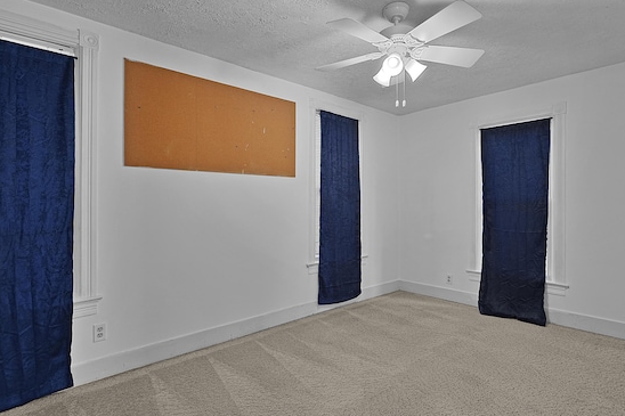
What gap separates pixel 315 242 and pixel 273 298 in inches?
31.4

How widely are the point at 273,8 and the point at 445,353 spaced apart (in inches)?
118

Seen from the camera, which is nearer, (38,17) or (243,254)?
(38,17)

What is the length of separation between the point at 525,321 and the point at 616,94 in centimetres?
243

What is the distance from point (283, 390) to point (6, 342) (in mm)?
1763

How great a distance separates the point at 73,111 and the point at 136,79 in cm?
53

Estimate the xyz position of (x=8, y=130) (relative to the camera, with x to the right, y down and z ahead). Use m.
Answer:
(-1.90, -0.49, 2.39)

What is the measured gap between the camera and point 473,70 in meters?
3.60

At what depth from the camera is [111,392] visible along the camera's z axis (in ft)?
8.43

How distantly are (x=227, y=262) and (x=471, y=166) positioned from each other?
312 cm

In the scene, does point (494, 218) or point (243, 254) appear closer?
point (243, 254)

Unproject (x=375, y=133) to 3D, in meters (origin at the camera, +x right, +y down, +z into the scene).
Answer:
(0.86, -1.01, 5.05)

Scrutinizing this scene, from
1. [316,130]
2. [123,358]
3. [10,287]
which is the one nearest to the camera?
[10,287]

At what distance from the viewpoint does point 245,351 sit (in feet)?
10.6

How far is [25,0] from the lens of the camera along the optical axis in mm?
2451

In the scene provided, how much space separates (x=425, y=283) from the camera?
508 cm

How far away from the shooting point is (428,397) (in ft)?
8.14

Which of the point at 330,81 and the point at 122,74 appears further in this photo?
the point at 330,81

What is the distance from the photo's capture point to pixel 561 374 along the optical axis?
2759mm

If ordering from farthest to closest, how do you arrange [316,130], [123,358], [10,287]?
[316,130] > [123,358] > [10,287]

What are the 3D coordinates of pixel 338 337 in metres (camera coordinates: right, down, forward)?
(0.25, 1.23, 3.54)

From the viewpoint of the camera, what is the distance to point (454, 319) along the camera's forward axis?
13.3 feet

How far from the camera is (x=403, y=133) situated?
5.34m
